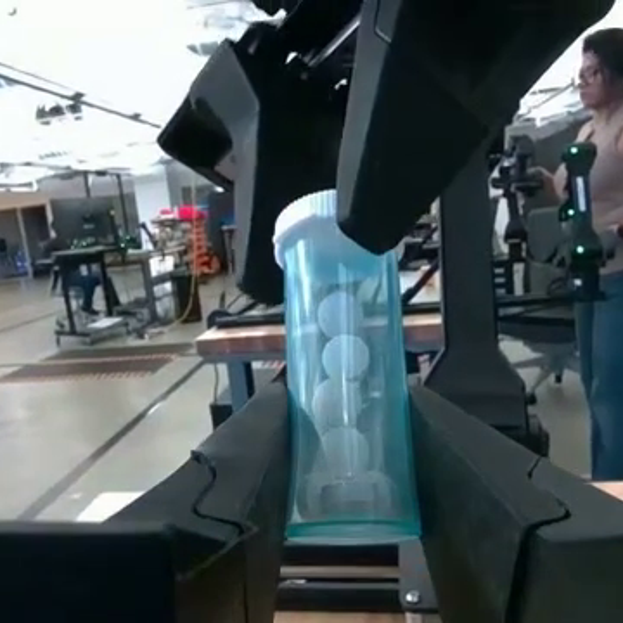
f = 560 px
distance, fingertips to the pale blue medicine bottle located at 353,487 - 2 cm
